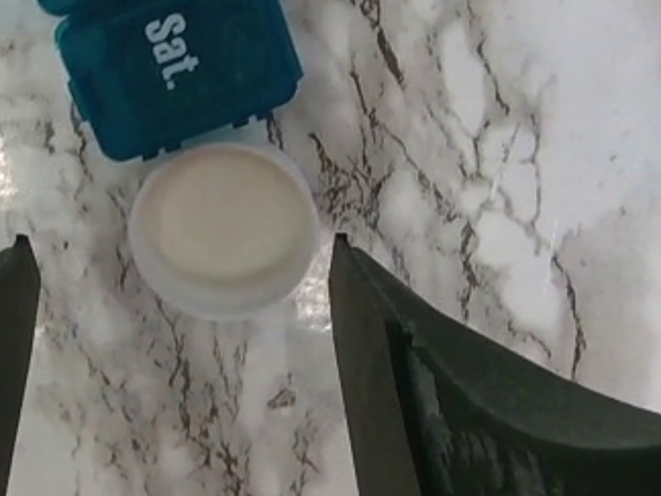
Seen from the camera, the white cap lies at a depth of 179 mm.
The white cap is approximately 43 mm in width.
